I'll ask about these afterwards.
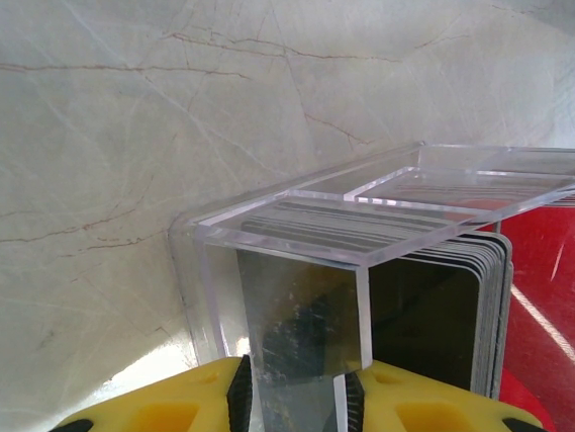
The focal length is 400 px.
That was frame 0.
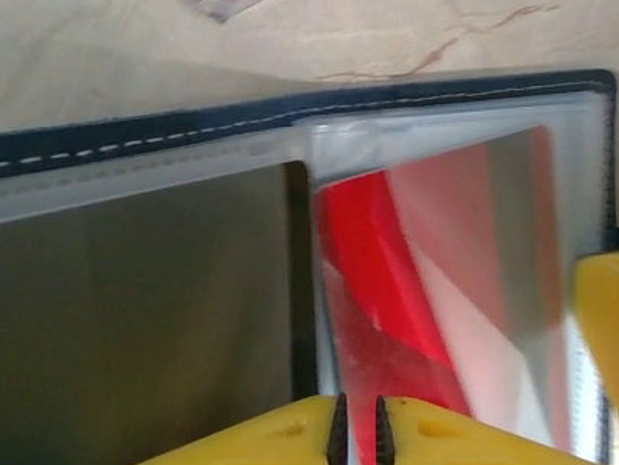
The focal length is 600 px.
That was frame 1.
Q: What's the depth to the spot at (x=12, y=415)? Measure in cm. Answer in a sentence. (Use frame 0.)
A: Looking through the camera, the spot at (x=12, y=415) is about 8.2 centimetres away.
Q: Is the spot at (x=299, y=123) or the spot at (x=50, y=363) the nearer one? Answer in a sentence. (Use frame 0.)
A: In the depth comparison of the spot at (x=299, y=123) and the spot at (x=50, y=363), the closer one is the spot at (x=50, y=363).
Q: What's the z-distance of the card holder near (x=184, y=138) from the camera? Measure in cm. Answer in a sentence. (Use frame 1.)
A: The card holder near (x=184, y=138) lies at roughly 8.0 centimetres from the camera.
